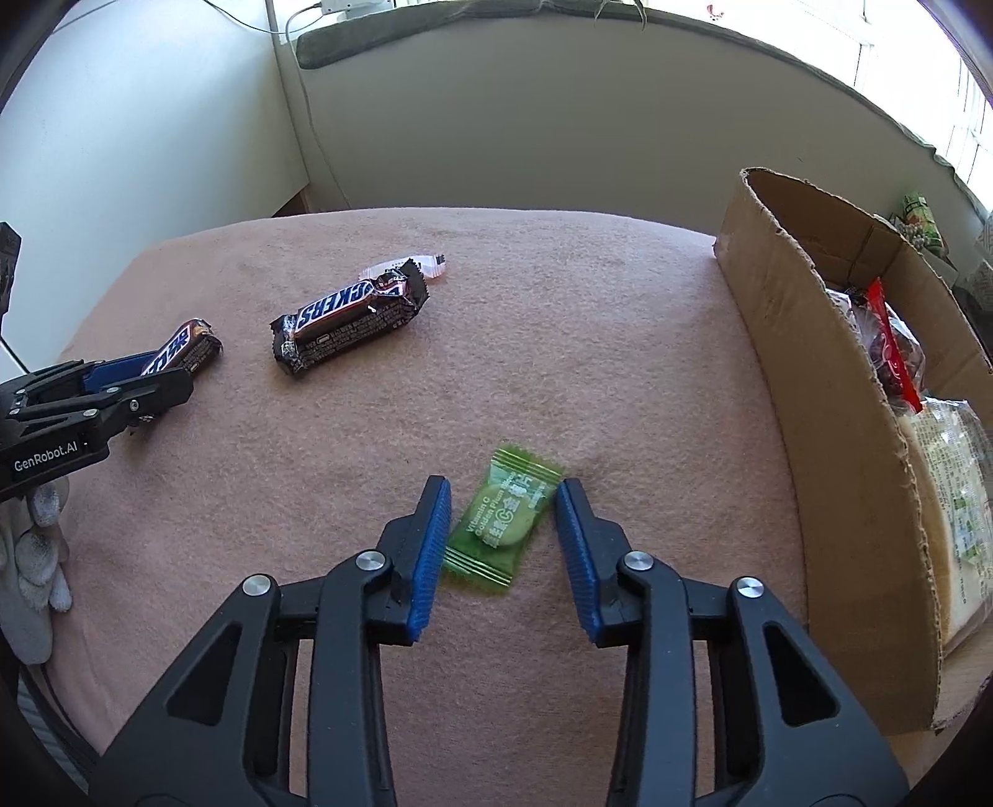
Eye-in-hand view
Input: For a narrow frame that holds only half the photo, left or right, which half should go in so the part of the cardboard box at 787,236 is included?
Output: Right.
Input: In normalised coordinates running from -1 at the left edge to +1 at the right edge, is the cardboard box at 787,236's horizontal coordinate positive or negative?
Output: Positive.
